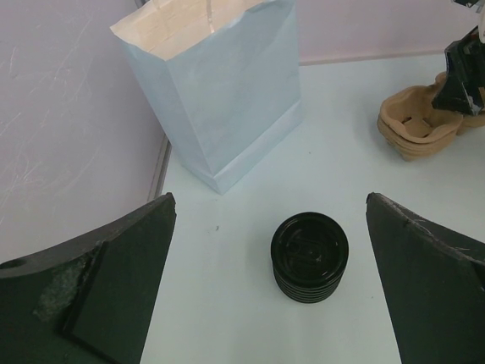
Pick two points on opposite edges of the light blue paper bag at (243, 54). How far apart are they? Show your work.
Physical size ≈ 22.3 cm
Edge pixels: (150, 102), (295, 28)
Size in pixels = √((295 - 150)² + (102 - 28)²) = 163 px
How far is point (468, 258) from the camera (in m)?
0.076
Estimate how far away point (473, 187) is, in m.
0.500
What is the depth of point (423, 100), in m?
0.538
